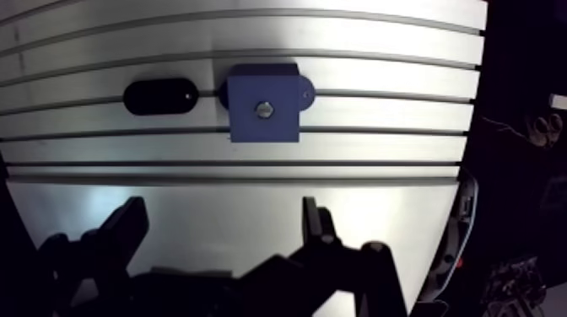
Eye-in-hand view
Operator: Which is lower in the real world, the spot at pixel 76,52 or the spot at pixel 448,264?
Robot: spot at pixel 76,52
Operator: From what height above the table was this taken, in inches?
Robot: 15.5
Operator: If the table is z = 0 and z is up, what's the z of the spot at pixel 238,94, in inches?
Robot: 2.7
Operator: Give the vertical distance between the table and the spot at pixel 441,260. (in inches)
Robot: 0.7
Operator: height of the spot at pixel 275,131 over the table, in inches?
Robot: 2.7
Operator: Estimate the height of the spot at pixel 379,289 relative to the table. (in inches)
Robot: 12.8
